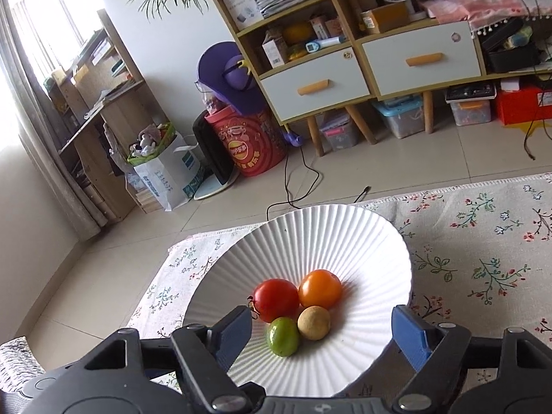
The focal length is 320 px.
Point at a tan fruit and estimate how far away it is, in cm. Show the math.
Pixel: (314, 321)
Opposite edges: (314, 305), (314, 340)
Size in the image = 340 - 305 = 35 px
Physical size ~ 2.7 cm
Distance = focal length * physical size / size in the image = 320 * 2.7 / 35 = 24.7 cm
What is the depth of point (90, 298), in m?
1.249
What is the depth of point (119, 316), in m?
1.028
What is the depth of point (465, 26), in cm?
71.4
